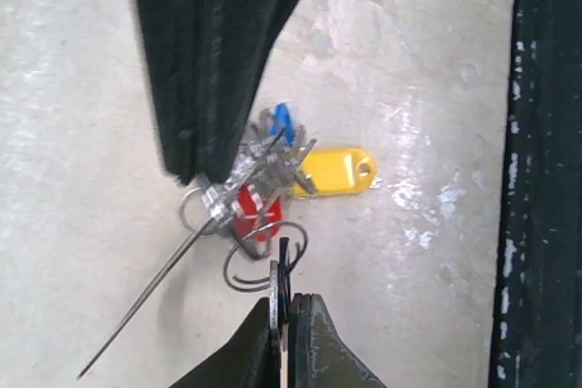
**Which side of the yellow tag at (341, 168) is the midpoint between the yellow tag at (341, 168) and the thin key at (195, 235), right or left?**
Left

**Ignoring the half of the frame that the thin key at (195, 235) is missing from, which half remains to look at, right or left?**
Left

